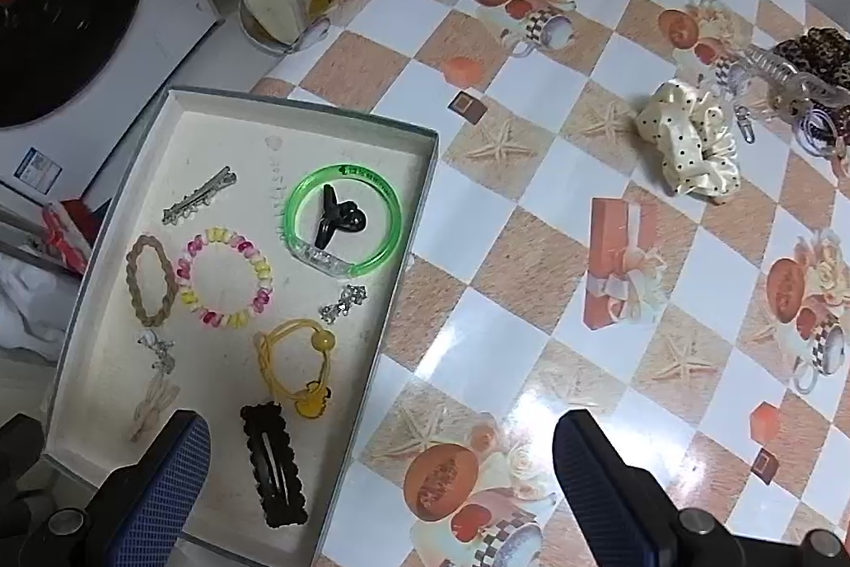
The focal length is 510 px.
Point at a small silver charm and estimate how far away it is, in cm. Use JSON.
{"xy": [353, 296], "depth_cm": 32.7}
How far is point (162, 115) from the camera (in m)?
0.35
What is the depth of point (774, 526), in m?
0.26
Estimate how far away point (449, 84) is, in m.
0.36
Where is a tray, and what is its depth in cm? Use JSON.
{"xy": [267, 139], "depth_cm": 35.9}
